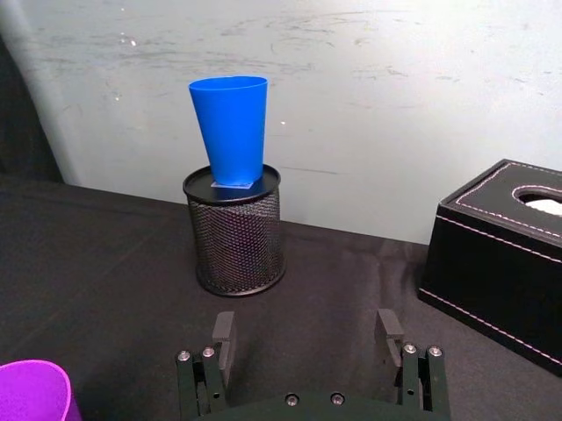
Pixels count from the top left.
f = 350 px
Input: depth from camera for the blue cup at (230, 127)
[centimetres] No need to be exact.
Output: Roughly 27 cm from the viewpoint.
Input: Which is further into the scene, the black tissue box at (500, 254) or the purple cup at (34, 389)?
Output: The black tissue box lies farther out.
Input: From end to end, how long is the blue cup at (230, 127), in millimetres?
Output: Around 97 mm, longest side.
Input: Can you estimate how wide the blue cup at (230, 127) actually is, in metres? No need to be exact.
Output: Close to 0.05 m.
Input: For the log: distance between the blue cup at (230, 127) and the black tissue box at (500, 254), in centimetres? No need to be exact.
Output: About 21 cm.
